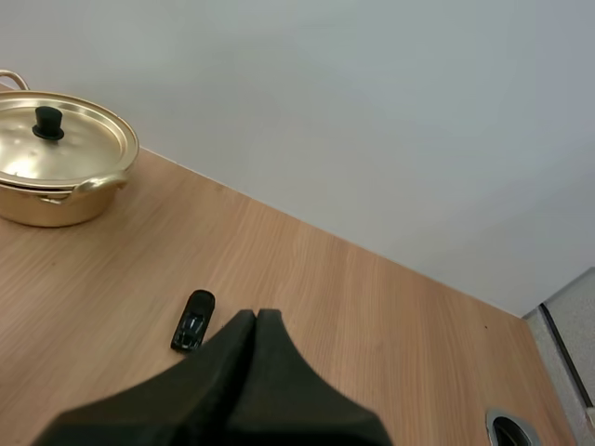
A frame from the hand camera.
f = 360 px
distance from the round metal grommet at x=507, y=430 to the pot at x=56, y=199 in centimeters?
55.7 centimeters

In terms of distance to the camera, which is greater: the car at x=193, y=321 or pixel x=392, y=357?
pixel x=392, y=357

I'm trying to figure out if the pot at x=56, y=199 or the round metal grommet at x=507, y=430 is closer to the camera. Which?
the pot

